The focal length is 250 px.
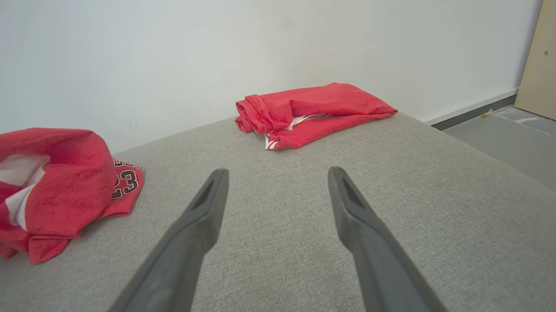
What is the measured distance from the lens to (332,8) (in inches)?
24.05

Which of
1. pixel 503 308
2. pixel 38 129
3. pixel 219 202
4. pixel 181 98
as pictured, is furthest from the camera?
pixel 181 98

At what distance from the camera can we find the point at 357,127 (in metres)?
0.350

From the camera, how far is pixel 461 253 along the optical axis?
17.5cm

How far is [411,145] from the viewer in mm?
296

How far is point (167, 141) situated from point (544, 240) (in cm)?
48.9

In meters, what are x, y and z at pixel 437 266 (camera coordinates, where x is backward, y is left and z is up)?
(-0.170, -0.115, -0.080)

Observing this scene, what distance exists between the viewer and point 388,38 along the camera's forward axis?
67.4 cm

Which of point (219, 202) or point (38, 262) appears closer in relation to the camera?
point (219, 202)

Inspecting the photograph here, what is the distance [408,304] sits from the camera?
56 millimetres

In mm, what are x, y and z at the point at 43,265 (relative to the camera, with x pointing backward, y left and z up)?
(-232, 225, -105)

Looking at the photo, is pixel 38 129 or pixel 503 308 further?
pixel 38 129

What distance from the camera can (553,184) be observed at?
0.560 metres

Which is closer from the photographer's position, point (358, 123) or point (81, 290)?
point (81, 290)

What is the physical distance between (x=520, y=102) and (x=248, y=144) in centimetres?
105.6

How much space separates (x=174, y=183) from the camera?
30.6 cm

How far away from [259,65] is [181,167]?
0.381 m

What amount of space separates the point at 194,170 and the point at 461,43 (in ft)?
2.810

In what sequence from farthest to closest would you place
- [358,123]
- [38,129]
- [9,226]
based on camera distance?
[358,123] > [38,129] > [9,226]

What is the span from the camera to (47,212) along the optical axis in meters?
0.238

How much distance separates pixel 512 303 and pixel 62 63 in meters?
0.755

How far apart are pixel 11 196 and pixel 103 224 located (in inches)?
3.23

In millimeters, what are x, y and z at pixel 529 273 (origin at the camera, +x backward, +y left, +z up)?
(-153, -173, -81)
